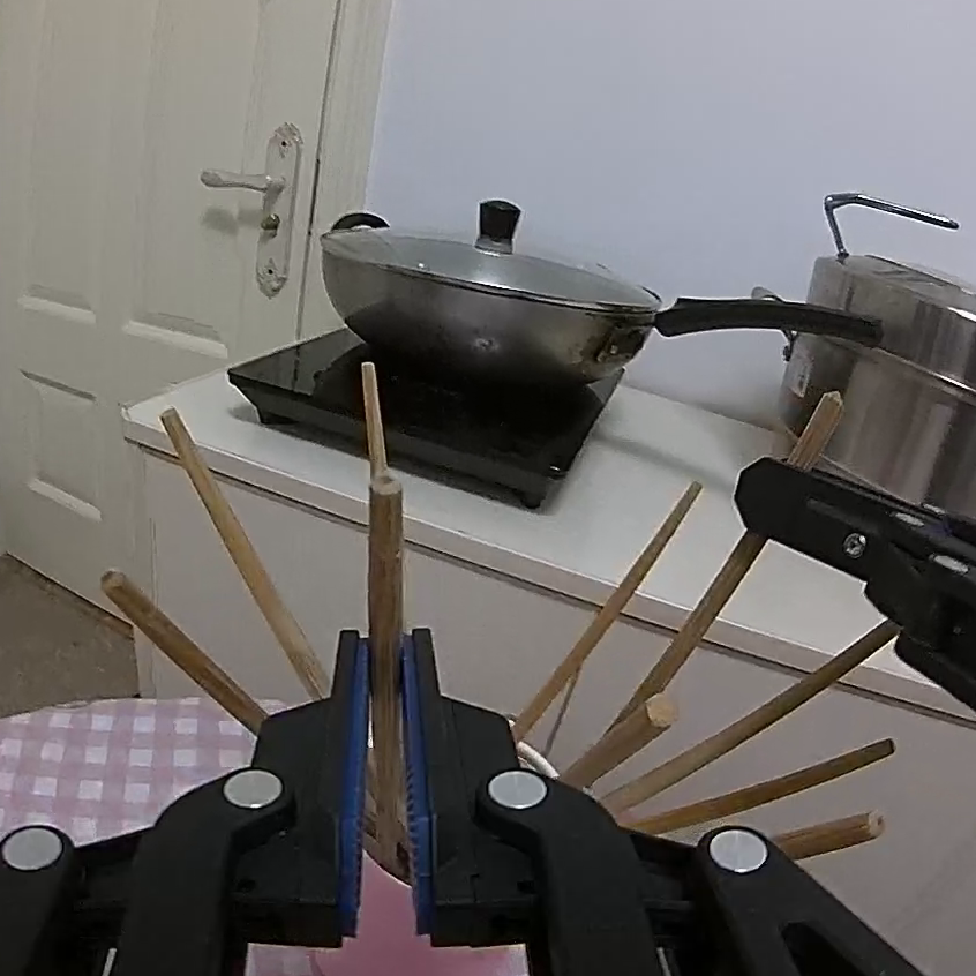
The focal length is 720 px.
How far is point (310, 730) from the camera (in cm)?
9.5
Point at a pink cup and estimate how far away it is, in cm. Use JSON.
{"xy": [389, 971], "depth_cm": 20.7}
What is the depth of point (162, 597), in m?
0.606
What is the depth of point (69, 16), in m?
1.024
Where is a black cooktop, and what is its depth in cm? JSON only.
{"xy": [497, 441], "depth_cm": 51.9}
